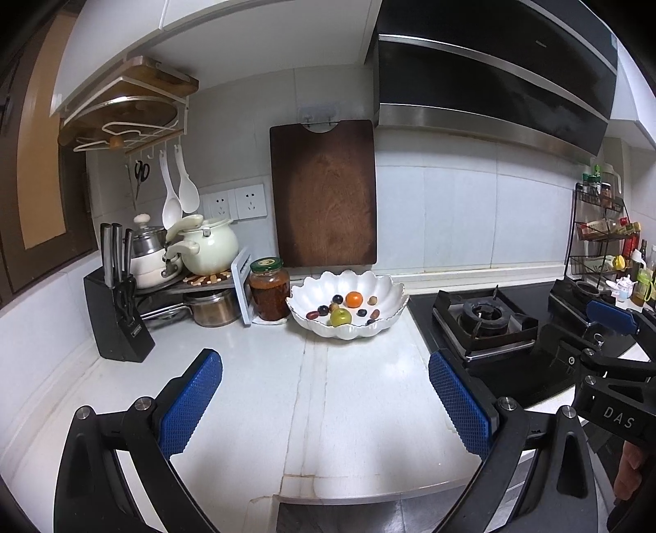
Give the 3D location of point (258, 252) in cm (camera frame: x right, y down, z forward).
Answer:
(-19.3, -7.6, 71.3)

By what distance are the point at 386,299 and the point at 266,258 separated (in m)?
0.320

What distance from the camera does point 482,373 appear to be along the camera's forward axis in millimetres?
371

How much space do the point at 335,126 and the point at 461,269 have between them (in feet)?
1.839

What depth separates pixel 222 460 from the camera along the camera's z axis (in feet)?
0.874

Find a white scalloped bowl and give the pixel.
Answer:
(349,324)

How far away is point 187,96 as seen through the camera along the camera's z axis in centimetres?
45.0

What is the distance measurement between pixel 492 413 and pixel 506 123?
2.334 feet

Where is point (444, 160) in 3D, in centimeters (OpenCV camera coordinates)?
(33.2, -32.8, 58.7)

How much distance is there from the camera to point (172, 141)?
1.625 ft

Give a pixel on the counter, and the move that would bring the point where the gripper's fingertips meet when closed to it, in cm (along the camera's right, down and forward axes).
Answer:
[246,390], offset (-14.0, 16.5, 27.5)

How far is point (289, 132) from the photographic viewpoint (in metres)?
0.556

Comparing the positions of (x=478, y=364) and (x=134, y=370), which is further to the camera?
(x=134, y=370)

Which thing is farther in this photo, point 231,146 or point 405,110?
point 231,146

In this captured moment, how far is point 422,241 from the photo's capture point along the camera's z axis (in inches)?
26.95

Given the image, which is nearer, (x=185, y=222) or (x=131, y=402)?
(x=131, y=402)

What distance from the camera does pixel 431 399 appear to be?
1.145 ft

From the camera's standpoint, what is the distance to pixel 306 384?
41.5 cm

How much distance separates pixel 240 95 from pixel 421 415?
2.735 ft
